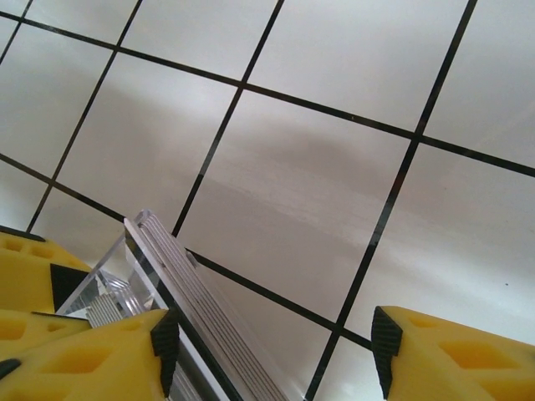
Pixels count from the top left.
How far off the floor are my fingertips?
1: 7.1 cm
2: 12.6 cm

1

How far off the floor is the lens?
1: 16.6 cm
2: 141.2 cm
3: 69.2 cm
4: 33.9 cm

1

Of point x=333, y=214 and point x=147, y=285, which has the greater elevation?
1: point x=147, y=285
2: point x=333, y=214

1

